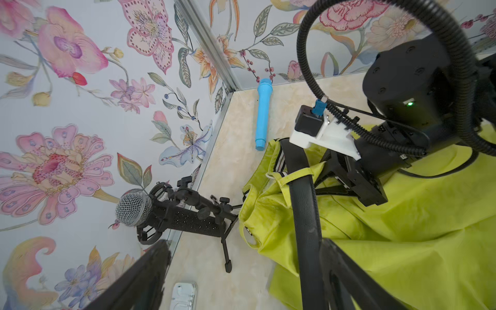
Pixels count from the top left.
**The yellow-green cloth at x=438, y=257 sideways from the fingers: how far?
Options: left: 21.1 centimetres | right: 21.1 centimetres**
right: 21.1 centimetres

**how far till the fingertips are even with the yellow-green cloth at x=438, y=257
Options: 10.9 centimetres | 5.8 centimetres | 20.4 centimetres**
5.8 centimetres

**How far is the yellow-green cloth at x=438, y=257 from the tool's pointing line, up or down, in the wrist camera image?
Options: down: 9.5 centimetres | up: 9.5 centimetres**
down: 9.5 centimetres

